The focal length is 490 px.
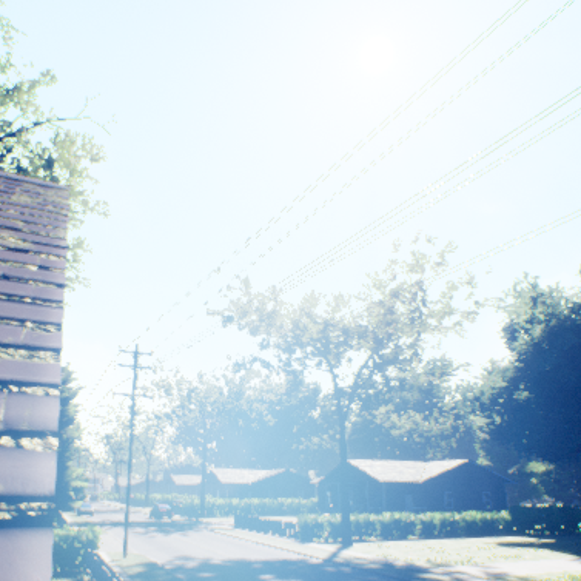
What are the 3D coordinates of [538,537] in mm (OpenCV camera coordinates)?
(20362, 20591, 40203)

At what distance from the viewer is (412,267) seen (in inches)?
1362

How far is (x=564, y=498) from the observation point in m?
73.1

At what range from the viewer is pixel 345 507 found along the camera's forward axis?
33.2 meters

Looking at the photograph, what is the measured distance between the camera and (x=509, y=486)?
7556 centimetres

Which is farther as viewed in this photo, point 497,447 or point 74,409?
point 497,447

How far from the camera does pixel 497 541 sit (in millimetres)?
36057

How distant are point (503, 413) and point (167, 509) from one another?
3864 cm

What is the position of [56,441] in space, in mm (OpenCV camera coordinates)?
(-816, 526, 1578)

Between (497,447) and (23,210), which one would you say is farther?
(497,447)

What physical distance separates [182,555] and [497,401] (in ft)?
117

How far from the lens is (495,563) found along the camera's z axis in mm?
25325

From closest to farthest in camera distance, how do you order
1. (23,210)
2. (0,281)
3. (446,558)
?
(0,281) < (23,210) < (446,558)

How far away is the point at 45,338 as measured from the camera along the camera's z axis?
2318mm

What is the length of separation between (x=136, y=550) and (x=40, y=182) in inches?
1071

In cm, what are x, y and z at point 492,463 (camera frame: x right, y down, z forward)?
(3191, 2809, 7888)

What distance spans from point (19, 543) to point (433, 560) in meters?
29.9

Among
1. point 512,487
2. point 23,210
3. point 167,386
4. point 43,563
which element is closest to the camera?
point 43,563

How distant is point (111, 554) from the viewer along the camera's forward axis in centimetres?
2490

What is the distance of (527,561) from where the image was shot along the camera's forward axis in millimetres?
26143

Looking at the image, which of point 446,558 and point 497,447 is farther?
point 497,447

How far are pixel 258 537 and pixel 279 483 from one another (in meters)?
39.4

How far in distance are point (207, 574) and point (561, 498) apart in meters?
71.5
